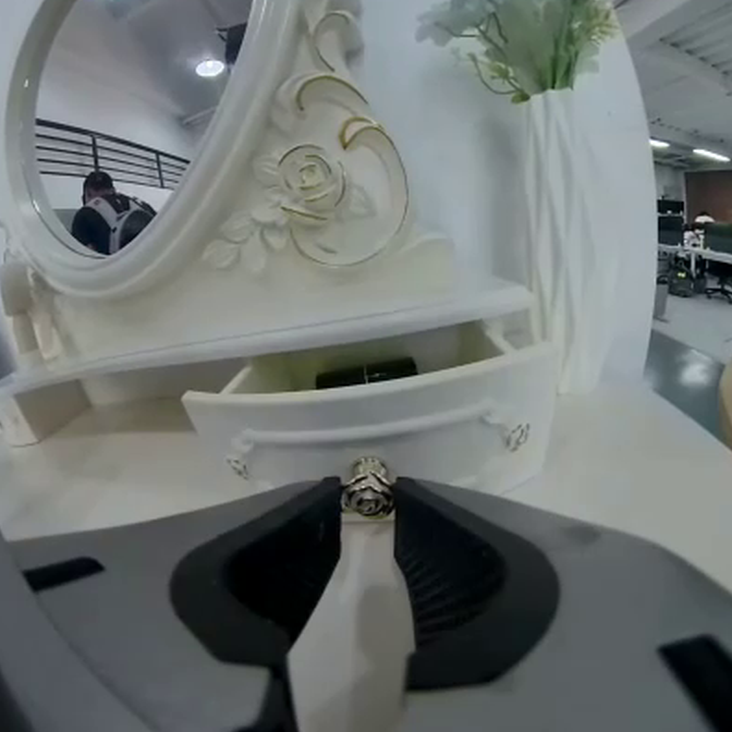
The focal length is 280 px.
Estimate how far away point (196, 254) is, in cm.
25.4
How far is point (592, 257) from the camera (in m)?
0.142
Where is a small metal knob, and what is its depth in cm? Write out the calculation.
Position in the image: (366, 475)
Edge pixels: (367, 457), (367, 518)
Span in pixels = 518 - 457 = 61 px
True span: about 2.3 cm
Depth = focal length * true span / span in pixels = 280 * 2.3 / 61 = 10.6 cm
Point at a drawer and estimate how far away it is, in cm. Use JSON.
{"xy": [472, 420], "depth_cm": 9.9}
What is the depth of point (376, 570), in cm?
10.8
